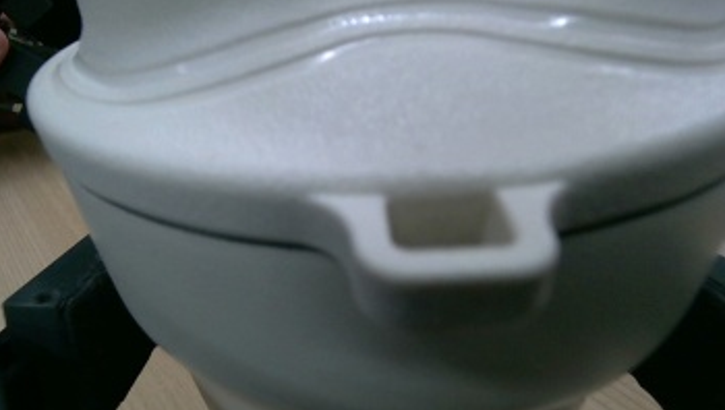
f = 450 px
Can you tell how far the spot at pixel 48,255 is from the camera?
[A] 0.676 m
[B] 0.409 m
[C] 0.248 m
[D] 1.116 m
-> C
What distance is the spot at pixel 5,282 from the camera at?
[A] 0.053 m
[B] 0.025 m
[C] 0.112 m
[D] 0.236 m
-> D
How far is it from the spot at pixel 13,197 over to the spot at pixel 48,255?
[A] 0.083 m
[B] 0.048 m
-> A
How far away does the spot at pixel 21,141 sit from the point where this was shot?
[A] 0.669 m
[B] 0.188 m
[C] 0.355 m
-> C
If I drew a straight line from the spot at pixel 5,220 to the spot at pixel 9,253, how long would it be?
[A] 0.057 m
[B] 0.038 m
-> B
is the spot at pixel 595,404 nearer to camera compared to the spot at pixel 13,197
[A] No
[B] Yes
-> B
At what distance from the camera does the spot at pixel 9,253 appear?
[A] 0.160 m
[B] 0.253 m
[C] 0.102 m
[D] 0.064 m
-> B
